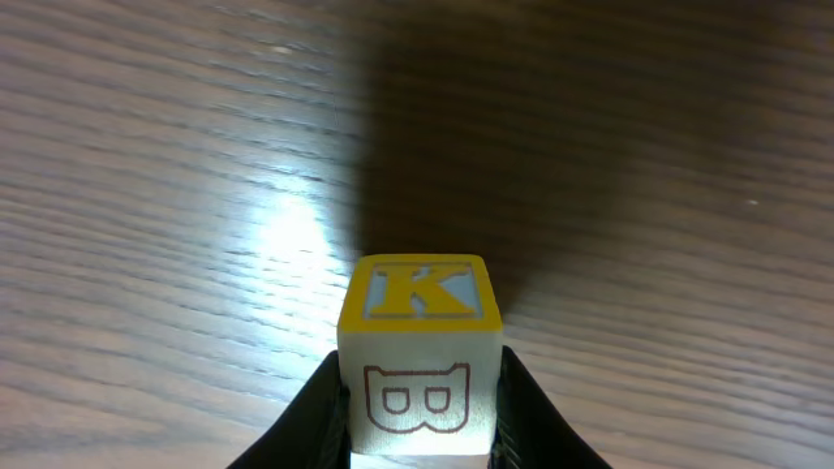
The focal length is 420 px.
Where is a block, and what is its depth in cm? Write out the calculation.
Position in the image: (421, 340)
Endpoints: (339, 354), (499, 354)
Span in pixels = 499 - 339 = 160 px
Real span ≈ 2.8 cm
Distance = focal length · real span / span in pixels = 420 · 2.8 / 160 = 7.3 cm
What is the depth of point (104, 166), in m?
0.09
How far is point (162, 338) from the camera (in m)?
0.11
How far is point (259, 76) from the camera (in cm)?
8.6
